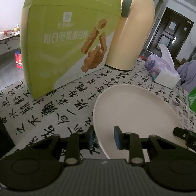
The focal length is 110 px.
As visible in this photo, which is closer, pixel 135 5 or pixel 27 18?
pixel 27 18

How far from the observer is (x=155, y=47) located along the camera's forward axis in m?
3.867

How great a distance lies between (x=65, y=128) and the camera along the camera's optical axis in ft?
0.544

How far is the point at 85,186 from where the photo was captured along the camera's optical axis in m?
0.039

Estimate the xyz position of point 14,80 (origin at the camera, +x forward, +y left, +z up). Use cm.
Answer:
(118.4, 111.1, 23.5)

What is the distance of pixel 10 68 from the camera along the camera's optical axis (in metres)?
1.316

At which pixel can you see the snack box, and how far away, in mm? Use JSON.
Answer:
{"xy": [57, 45], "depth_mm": 154}

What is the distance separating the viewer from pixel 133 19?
0.236m

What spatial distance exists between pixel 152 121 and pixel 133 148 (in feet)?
0.550

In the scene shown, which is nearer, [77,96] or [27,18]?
[27,18]

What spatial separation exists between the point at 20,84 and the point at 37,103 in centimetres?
7.3

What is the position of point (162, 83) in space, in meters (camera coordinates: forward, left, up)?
(0.358, -0.234, 0.053)

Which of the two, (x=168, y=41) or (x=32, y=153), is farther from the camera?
(x=168, y=41)

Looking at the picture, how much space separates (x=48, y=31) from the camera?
0.126 metres

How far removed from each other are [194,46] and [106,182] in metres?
4.938

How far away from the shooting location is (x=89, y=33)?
189 millimetres

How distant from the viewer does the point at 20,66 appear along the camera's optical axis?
4.297ft

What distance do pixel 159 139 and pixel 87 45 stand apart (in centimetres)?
20.3
